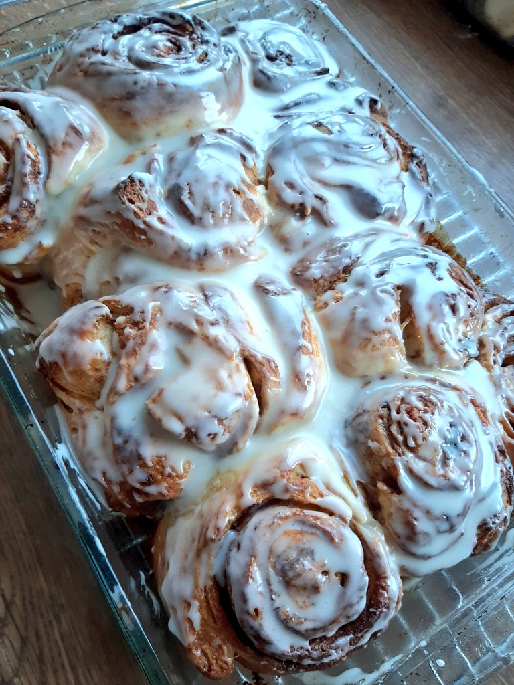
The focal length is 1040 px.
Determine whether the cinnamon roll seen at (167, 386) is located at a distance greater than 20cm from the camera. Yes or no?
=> yes
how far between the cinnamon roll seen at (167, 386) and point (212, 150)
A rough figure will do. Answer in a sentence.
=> Point (212, 150) lies at a distance from the cinnamon roll seen at (167, 386) of about 11cm.
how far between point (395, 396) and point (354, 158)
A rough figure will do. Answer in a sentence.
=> As the crow flies, point (395, 396) to point (354, 158) is 12cm.
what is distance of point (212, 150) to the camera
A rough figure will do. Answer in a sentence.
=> From the look of it, point (212, 150) is 44cm from the camera.
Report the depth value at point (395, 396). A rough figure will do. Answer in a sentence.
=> The z-distance from the camera to point (395, 396) is 40cm.
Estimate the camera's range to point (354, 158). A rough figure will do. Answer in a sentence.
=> Looking through the camera, point (354, 158) is about 45cm away.
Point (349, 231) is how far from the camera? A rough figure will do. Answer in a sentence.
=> Measured from the camera, point (349, 231) is 44cm away.
